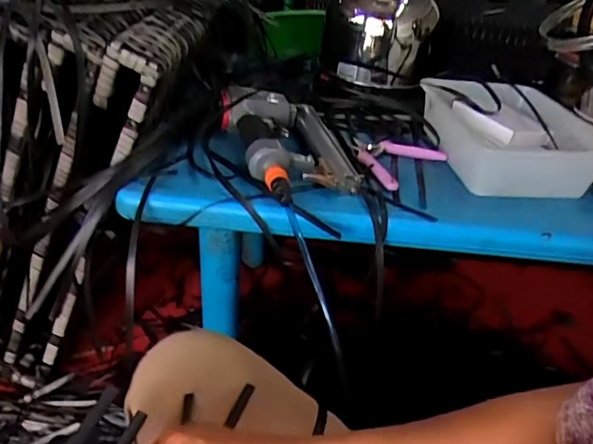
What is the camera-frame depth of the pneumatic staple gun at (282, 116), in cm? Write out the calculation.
Edges: (222, 91), (357, 191)
Real span parallel to the image plane: about 23.0 cm
Span in the image = sqrt((357 - 222)^2 + (191 - 91)^2) = 168 px
Focal length: about 520 px
Depth = focal length * real span / span in the image = 520 * 23.0 / 168 = 71.2 cm
